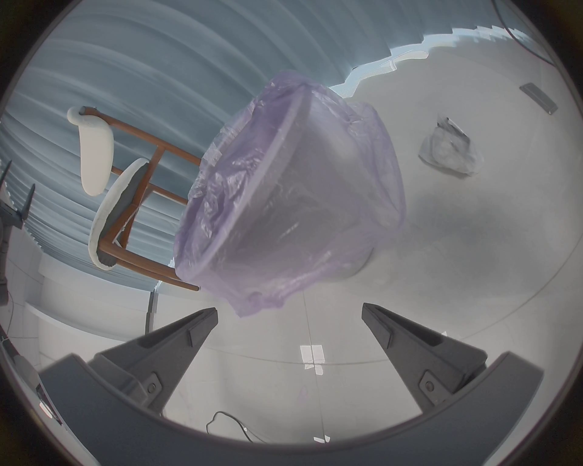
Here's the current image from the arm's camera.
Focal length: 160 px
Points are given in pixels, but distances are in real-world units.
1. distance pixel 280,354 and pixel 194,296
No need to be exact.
Around 67 centimetres, point to point.
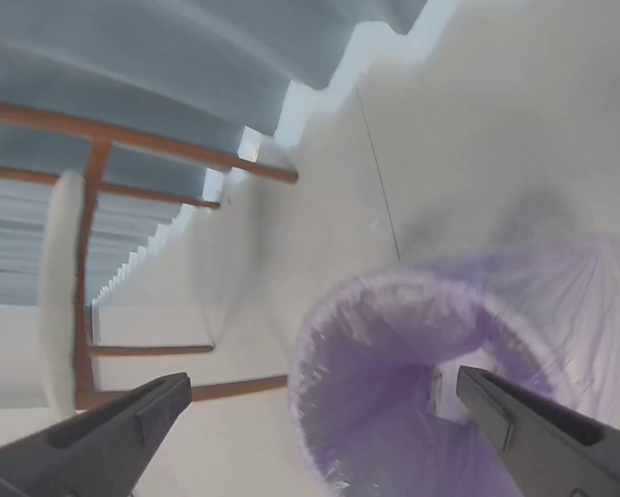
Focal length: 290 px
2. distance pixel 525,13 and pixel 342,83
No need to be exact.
Around 36 centimetres, point to point.
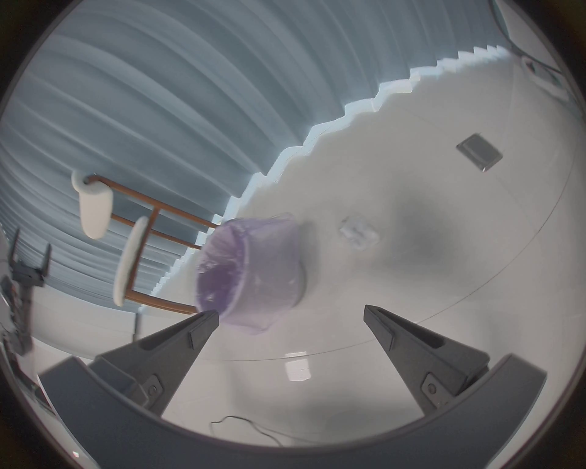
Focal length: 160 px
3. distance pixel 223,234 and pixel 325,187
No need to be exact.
Around 37 centimetres, point to point.
